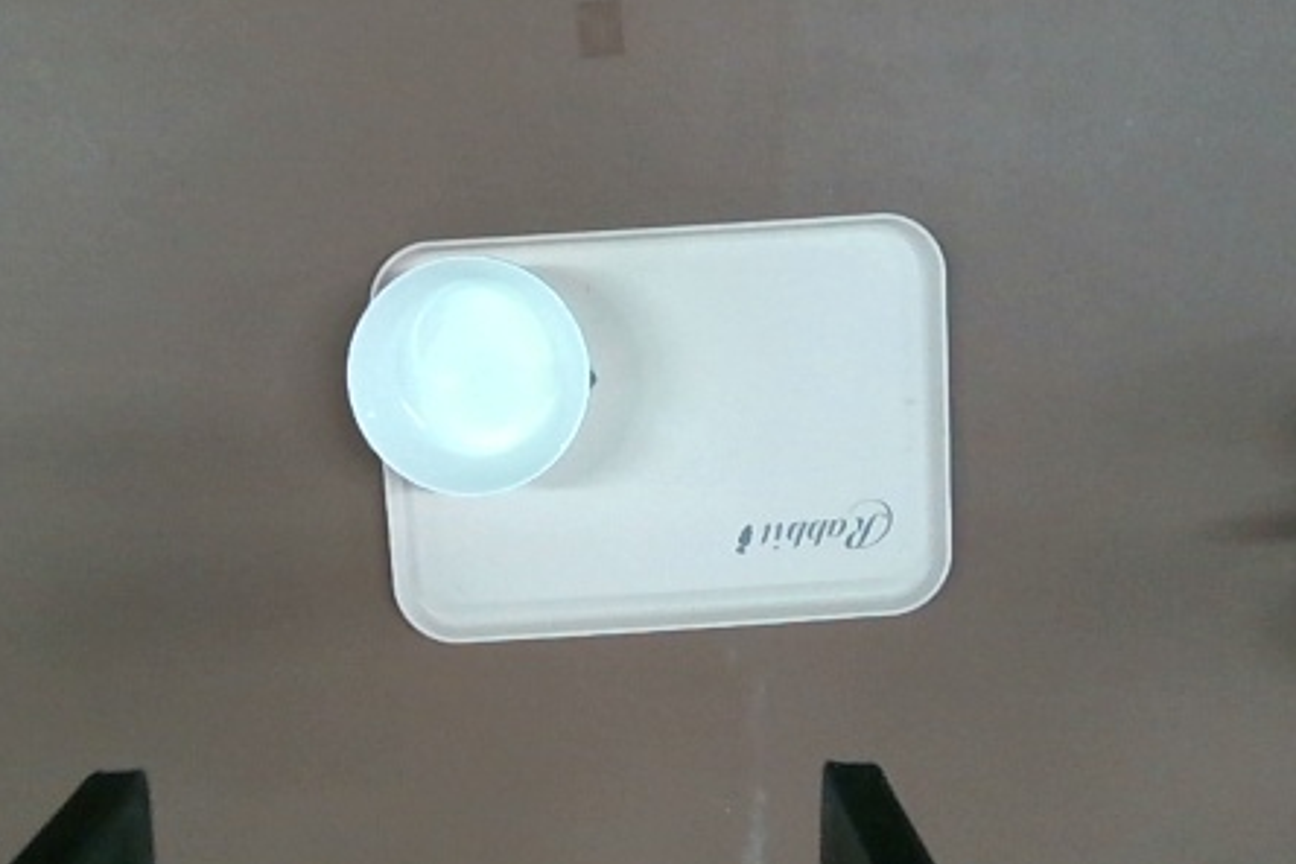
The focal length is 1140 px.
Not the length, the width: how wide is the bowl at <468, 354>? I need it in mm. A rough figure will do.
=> The real width of the bowl at <468, 354> is roughly 120mm.
